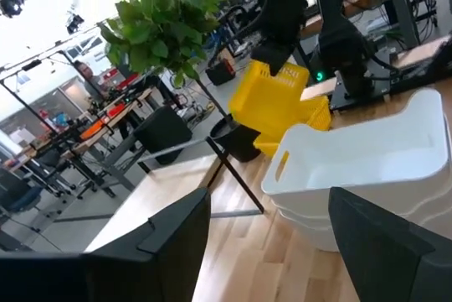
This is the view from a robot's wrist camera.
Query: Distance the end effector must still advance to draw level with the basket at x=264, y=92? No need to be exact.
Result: In the pointing direction, the distance still to close between the jaws and the basket at x=264, y=92 is 17 in.
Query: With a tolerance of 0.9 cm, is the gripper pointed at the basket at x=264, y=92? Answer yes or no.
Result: no
